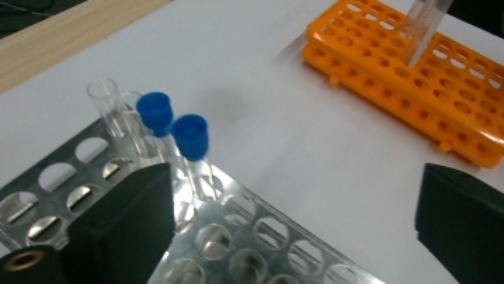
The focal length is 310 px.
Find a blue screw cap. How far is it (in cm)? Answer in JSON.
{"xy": [190, 127], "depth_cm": 13.9}
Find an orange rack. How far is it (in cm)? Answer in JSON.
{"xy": [459, 97], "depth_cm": 30.3}
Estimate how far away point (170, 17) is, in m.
0.375
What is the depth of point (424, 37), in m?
0.293
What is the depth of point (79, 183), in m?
0.171
